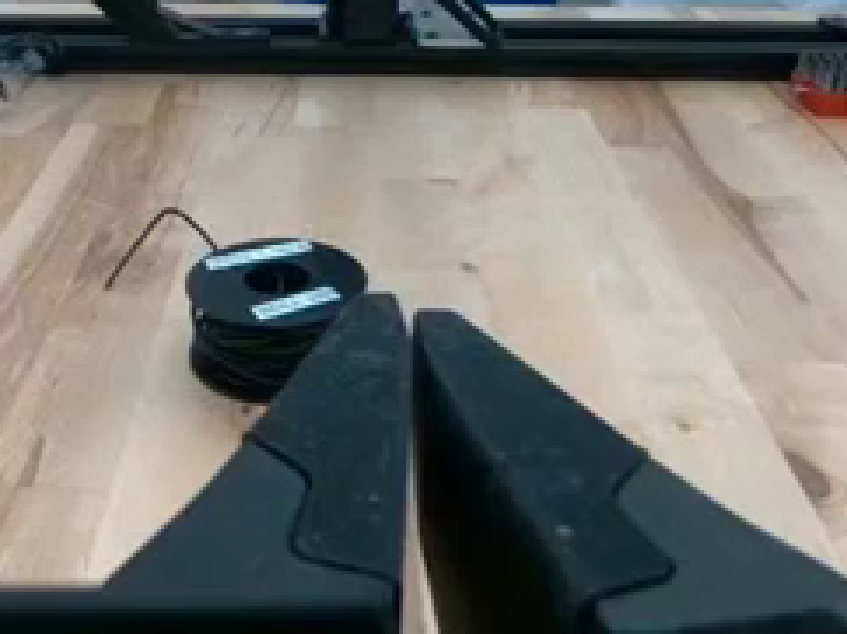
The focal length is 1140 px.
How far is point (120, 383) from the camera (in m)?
0.418
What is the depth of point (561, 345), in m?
0.443
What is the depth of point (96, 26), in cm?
80.7
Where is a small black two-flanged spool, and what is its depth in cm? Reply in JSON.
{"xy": [278, 285], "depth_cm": 42.9}
